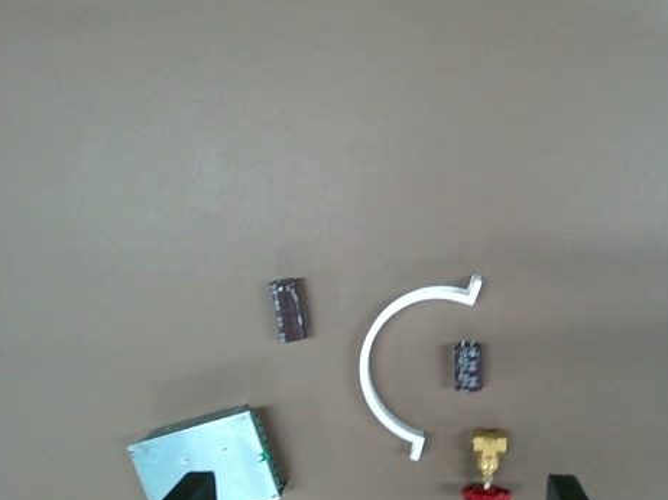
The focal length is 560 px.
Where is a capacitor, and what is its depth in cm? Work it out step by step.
Position in the image: (470, 366)
Edge pixels: (468, 341), (468, 392)
Apparent span = 392 - 341 = 51 px
Physical span ≈ 5.1 cm
Depth = focal length · physical span / apparent span = 560 · 5.1 / 51 = 56.0 cm
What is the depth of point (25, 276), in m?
0.575
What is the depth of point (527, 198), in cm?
56.9
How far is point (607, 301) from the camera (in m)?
0.583
